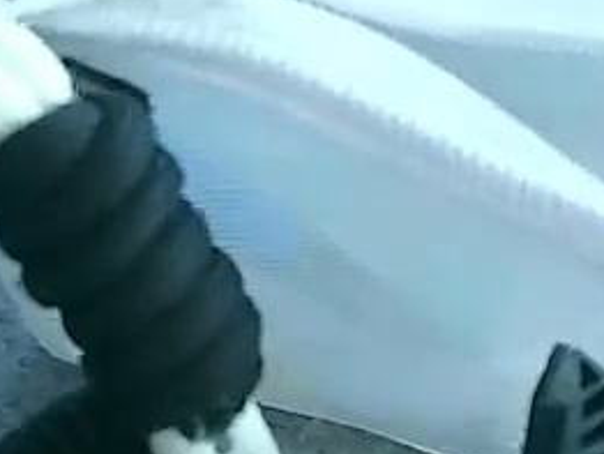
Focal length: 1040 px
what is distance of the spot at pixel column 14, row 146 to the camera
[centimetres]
Its depth is about 9.5 centimetres.
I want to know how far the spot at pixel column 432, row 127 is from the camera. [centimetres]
Depth: 12.1 centimetres.
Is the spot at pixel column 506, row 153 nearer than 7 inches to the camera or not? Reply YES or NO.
YES
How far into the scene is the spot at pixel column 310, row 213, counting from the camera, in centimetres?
It's roughly 14.5 centimetres from the lens.
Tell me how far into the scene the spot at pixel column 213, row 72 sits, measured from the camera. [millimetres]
118 millimetres.
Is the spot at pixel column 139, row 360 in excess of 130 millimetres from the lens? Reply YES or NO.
NO
